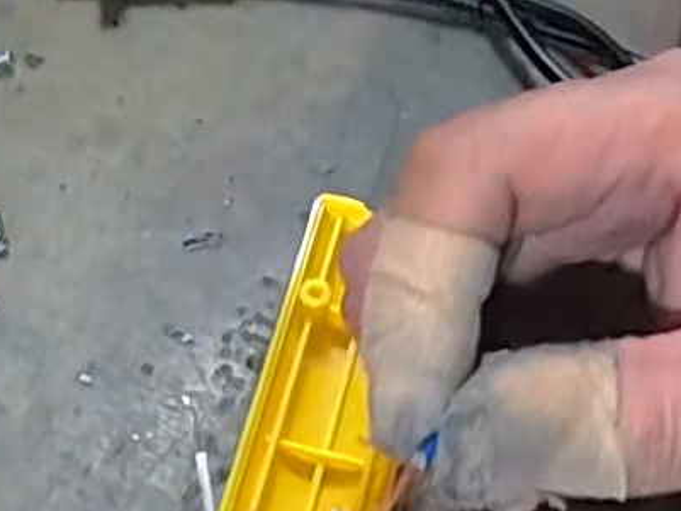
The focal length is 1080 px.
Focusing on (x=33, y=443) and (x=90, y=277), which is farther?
(x=90, y=277)

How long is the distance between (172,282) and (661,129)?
16.6cm

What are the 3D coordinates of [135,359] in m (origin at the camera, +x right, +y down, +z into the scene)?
(-0.053, 0.027, 0.279)

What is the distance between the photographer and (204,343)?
11.14 inches

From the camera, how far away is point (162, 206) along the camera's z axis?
310mm

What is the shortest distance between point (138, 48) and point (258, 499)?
176 millimetres

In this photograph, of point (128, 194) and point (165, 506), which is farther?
point (128, 194)

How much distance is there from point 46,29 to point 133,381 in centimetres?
14.0

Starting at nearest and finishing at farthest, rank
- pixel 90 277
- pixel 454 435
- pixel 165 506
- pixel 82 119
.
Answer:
pixel 454 435, pixel 165 506, pixel 90 277, pixel 82 119

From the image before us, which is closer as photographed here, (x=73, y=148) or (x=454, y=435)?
(x=454, y=435)

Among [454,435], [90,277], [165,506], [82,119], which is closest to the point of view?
[454,435]

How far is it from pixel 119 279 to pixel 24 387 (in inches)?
1.59

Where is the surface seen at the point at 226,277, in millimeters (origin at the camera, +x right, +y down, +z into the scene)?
(-31, 6, 295)

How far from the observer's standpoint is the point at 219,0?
0.369 metres

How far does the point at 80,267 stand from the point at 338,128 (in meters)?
0.092

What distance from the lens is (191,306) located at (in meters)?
0.289

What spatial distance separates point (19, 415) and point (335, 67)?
0.152 metres

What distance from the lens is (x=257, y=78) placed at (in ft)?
1.133

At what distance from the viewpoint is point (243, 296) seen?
0.291 metres

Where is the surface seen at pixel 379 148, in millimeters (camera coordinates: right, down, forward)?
(12, -33, 331)

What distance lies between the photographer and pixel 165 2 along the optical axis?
0.368m

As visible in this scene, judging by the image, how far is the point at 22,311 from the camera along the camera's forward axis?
28.5cm

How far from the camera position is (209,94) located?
1.113ft
